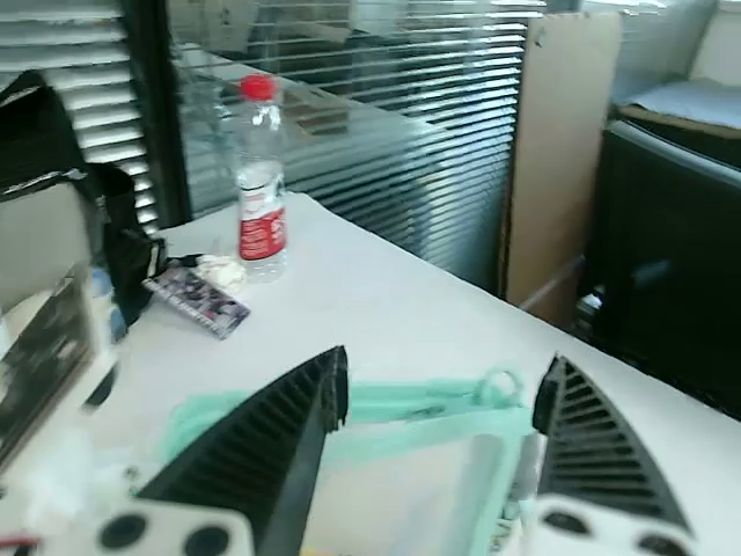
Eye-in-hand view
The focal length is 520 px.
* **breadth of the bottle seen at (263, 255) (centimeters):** 5
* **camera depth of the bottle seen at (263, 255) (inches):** 23
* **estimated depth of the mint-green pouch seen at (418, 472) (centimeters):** 40
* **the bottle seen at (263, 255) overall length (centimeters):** 22
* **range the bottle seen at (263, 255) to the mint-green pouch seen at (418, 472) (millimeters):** 294
